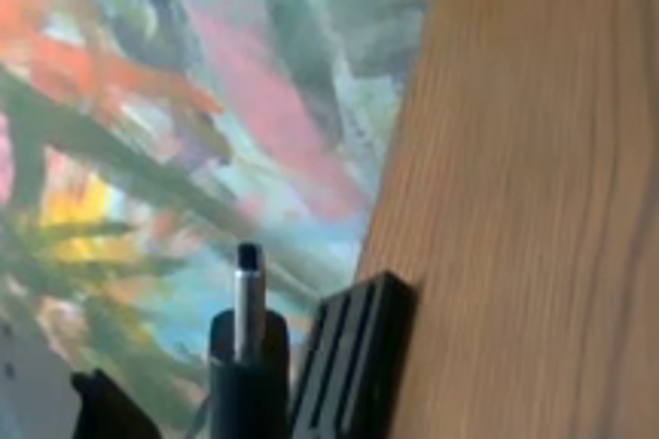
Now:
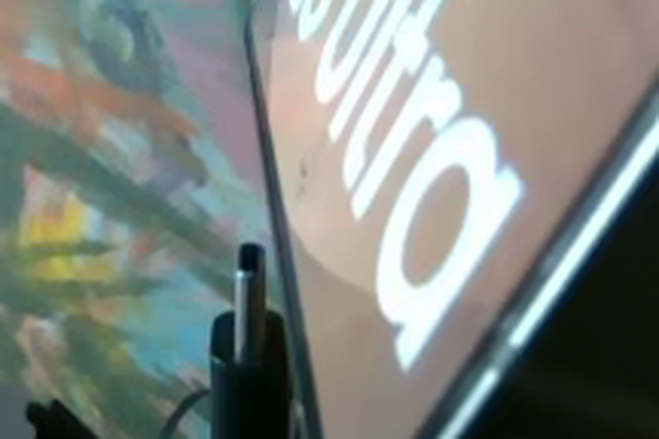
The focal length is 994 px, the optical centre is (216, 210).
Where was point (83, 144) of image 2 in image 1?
[106, 123]
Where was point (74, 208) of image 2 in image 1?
[96, 188]
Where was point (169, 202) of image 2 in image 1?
[192, 181]
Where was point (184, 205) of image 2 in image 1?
[208, 184]
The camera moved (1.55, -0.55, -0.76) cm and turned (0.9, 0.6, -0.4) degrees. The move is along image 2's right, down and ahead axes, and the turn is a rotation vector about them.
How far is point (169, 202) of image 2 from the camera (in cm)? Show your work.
Match in image 1: (192, 181)
Lens distortion: small
Corrected for the turn = (192, 181) rotated by (-0.9, -0.6, 0.4) degrees = (182, 196)
Shift in x = 182 − 169 = 13 px
Pixels from centre = 182 − 216 = -34 px
Depth = (focal length × move right − pixels from centre × move ahead) / shift = (994 × 1.55 − (-34) × (-0.76)) / 13 = (1540.7 − 25.84) / 13 = 1514.86 / 13 = 116.5 cm
